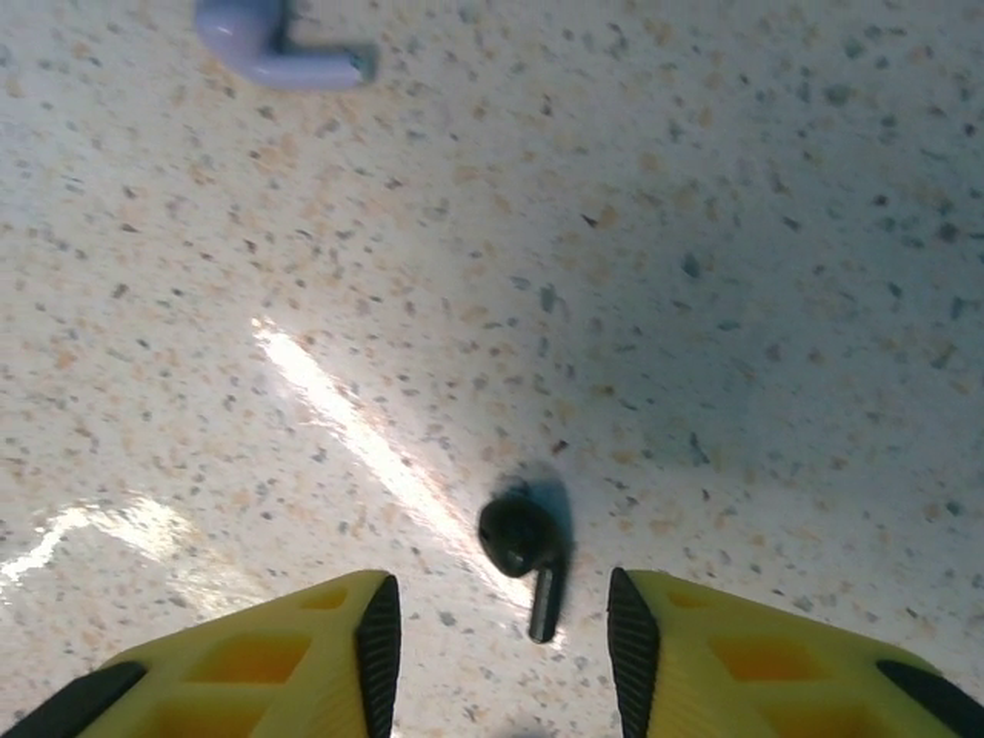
The lavender earbud located at column 295, row 69: how do the jaws need to move on all three axes to get there? Roughly is fine.
Left by 4 cm / up by 7 cm / forward by 6 cm.

Could you estimate how far the little black earbud located at column 525, row 546 is from the fingertips of the gripper? Roughly is fine.
3 cm.

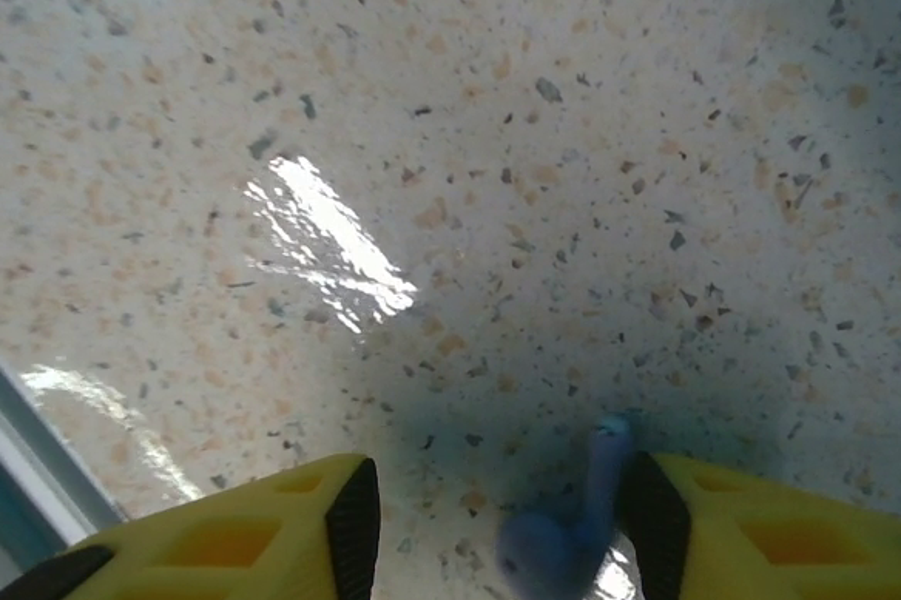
The loose lavender earbud located at column 563, row 546: how do the jaws need to move on all three axes to get there? Roughly is fine.
Right by 1 cm / down by 1 cm / back by 0 cm.

